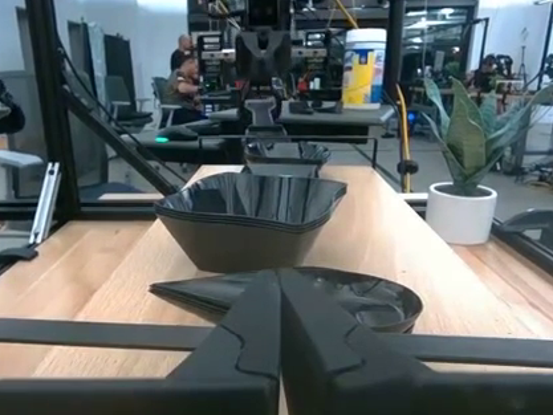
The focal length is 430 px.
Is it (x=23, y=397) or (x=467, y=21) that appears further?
(x=467, y=21)

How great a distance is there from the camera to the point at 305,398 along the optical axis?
0.254ft

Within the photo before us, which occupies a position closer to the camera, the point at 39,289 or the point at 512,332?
the point at 512,332

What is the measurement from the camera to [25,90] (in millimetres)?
1774

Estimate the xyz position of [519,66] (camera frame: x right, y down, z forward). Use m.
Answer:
(2.469, -1.440, 4.648)

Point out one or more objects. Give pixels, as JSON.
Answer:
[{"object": "teardrop plate", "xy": [336, 292]}]

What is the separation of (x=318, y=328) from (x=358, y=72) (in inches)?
47.62

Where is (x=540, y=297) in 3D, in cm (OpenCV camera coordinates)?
(30.3, 10.5, 52.2)

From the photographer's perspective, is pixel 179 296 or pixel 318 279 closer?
pixel 179 296

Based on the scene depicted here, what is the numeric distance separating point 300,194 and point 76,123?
0.623 m

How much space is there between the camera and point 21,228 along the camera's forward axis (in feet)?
2.512

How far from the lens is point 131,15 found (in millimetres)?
4793

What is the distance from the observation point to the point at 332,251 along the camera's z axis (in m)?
0.259

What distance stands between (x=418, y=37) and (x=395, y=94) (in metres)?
4.063

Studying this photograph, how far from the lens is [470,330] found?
7.17 inches

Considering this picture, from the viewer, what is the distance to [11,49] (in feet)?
14.937

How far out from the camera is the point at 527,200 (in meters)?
3.830

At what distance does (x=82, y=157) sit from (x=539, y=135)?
528.1cm
